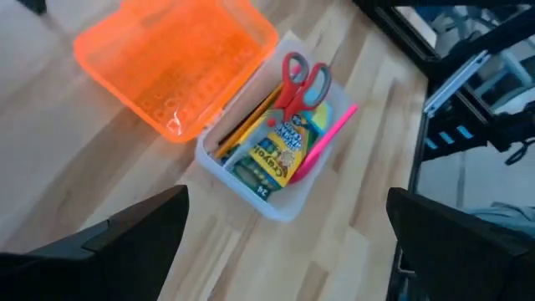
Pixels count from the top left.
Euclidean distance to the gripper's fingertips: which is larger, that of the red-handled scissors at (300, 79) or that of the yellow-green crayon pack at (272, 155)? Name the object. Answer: the red-handled scissors
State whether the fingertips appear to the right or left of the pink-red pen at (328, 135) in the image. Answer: left
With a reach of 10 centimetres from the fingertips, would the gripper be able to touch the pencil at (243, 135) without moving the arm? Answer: no
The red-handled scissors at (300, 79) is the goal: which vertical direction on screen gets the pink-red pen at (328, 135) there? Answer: up
